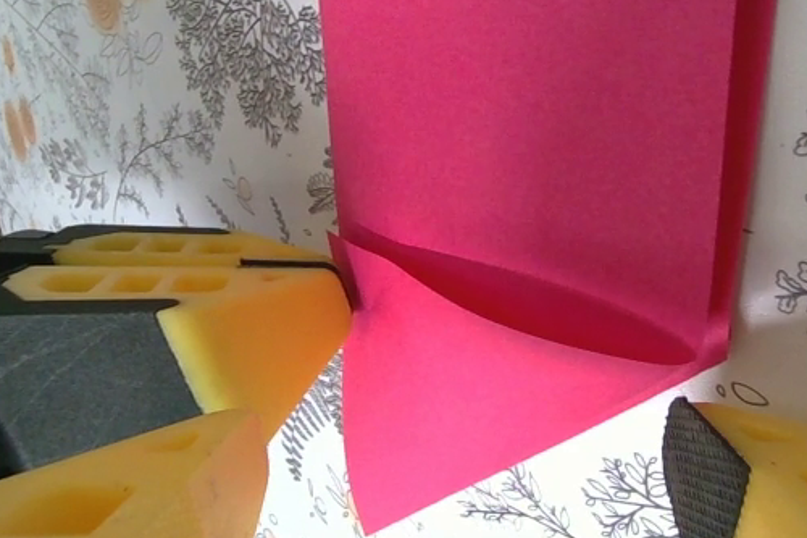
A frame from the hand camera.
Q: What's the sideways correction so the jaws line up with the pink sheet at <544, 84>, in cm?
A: 1.2 cm right
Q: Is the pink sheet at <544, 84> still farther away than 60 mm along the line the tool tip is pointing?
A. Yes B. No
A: B
